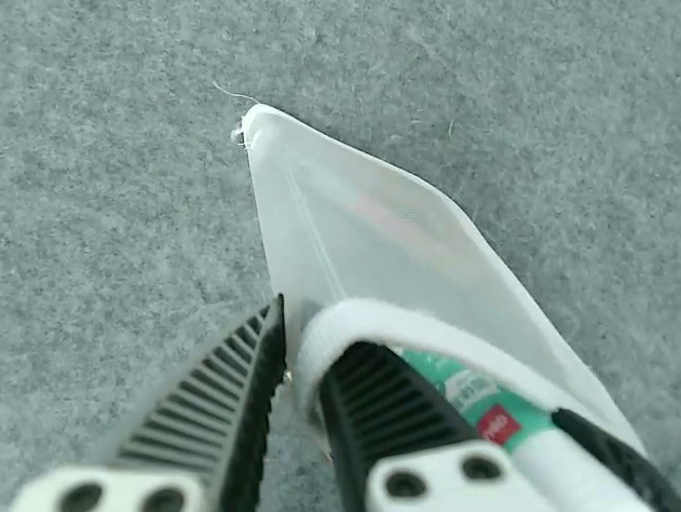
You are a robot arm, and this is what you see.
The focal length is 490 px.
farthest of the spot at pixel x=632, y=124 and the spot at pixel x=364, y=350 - the spot at pixel x=632, y=124
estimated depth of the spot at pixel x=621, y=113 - 39.0 cm
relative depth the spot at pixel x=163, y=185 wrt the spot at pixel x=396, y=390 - 20.2 cm
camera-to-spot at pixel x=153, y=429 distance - 8.4 cm
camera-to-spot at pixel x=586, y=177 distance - 37.2 cm
